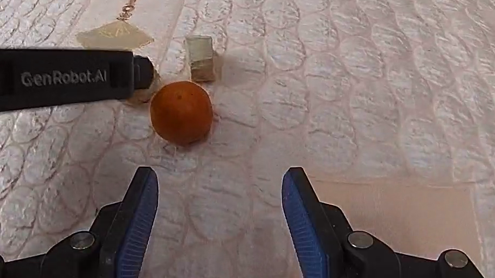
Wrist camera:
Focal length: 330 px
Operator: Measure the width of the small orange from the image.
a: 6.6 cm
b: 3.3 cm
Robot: b
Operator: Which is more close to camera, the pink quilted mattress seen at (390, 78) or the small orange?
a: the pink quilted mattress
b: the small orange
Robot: b
